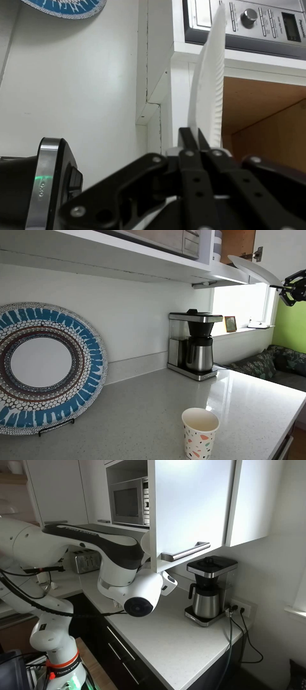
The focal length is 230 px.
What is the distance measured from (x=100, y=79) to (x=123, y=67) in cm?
8.7

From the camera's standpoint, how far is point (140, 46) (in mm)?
718

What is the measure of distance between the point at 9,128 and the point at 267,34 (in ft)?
2.13

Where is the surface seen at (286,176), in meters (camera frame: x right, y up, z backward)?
(0.060, -0.028, -0.107)

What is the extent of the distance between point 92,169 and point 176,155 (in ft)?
1.77

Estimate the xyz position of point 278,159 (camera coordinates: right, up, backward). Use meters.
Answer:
(0.289, -0.102, -0.547)

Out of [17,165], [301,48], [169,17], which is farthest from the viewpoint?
[301,48]

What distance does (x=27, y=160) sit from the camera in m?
0.38

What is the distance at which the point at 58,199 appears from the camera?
0.35 m

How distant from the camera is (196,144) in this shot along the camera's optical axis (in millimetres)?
140

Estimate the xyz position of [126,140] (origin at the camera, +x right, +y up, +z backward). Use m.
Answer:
(-0.078, -0.074, -0.680)

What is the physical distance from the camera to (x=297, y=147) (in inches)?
19.71

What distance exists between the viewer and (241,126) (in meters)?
0.67

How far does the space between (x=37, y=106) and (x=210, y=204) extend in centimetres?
66.8

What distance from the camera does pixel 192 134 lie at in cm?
15.4

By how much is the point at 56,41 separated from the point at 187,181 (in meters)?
0.76

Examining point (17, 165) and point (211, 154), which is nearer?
point (211, 154)

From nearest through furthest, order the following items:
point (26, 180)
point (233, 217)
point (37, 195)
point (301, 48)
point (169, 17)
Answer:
point (233, 217), point (37, 195), point (26, 180), point (169, 17), point (301, 48)

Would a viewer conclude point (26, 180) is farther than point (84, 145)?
No

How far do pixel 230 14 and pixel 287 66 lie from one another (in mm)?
138

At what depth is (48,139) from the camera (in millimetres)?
373

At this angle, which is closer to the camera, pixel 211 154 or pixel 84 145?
pixel 211 154

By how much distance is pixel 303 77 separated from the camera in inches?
17.08
